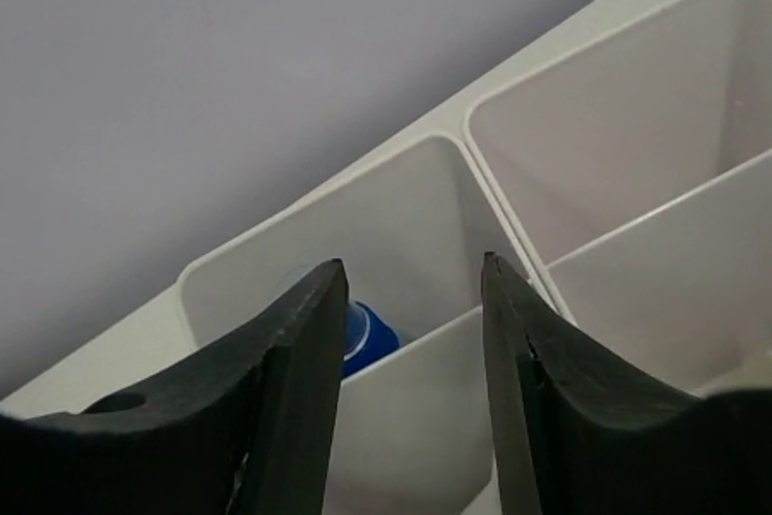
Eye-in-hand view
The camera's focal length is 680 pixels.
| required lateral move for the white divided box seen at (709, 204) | right |
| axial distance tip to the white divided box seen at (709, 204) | 2.7 cm |
